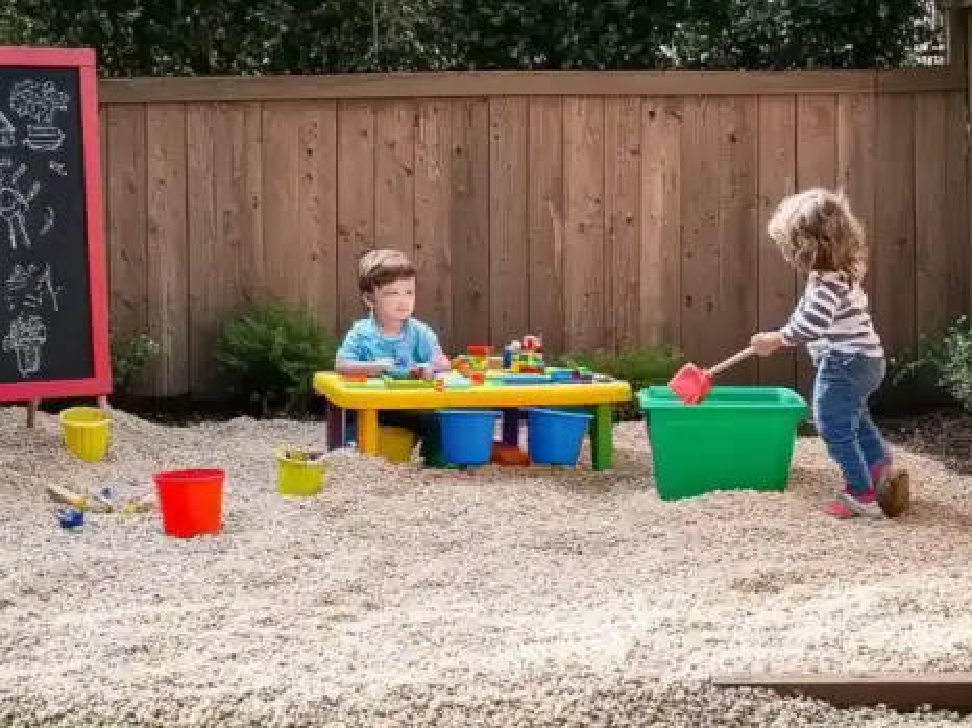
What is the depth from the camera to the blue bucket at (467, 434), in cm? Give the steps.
Opposite edges: (436, 417), (498, 417)
Actual size parallel to the image plane: about 22.6 cm
Apparent size = 498 - 436 = 62 px
Focal length: about 1880 px
Depth = focal length * actual size / apparent size = 1880 * 22.6 / 62 = 685.3 cm
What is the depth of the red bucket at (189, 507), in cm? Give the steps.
Opposite edges: (189, 467), (189, 539)
Actual size parallel to the image plane: about 21.5 cm
Apparent size = 539 - 467 = 72 px
Depth = focal length * actual size / apparent size = 1880 * 21.5 / 72 = 561.4 cm
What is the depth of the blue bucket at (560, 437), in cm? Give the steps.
Opposite edges: (527, 422), (591, 422)
Actual size parallel to the image plane: about 23.6 cm
Apparent size = 591 - 527 = 64 px
Depth = focal length * actual size / apparent size = 1880 * 23.6 / 64 = 693.2 cm
